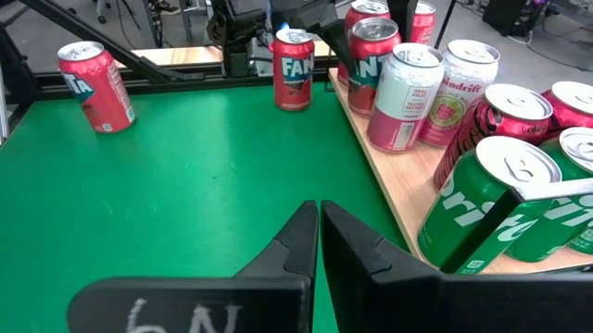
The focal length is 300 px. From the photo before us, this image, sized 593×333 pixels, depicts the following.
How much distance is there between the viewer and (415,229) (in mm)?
308

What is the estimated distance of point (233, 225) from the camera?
14.04 inches

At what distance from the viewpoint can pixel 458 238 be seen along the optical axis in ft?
0.77

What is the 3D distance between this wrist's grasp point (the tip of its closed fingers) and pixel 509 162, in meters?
0.17

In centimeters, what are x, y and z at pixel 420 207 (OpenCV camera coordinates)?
(13.8, 4.8, 32.9)

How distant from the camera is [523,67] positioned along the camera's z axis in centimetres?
242.1

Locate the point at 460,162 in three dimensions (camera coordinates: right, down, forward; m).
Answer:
(0.127, -0.001, 0.228)

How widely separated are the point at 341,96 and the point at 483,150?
292 mm

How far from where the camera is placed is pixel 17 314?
281 millimetres

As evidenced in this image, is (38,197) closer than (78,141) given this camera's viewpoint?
Yes

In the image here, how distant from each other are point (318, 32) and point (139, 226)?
0.989 ft

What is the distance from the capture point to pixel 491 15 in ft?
9.85

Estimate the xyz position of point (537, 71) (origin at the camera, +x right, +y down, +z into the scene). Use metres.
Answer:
(1.947, -0.736, 2.375)

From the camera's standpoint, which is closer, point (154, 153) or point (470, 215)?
point (470, 215)

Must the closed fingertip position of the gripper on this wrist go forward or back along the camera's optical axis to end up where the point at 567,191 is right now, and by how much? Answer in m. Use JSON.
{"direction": "forward", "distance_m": 0.065}

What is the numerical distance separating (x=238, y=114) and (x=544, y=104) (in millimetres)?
400

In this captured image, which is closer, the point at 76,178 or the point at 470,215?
the point at 470,215

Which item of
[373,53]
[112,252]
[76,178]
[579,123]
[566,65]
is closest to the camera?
[579,123]

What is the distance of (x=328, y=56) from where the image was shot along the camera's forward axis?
620 millimetres

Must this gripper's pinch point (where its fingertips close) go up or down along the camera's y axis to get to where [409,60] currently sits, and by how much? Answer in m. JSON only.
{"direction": "up", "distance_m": 0.126}

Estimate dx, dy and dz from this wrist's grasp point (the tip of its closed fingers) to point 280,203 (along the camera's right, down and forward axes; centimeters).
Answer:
(-2.8, 3.1, 27.3)

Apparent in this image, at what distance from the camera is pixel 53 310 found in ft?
0.93

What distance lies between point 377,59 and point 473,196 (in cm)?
22.1

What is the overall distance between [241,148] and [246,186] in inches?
2.97

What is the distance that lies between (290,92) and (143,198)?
0.27 meters

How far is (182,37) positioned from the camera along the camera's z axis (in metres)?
2.47

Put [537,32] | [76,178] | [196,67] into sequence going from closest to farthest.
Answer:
[76,178] → [196,67] → [537,32]
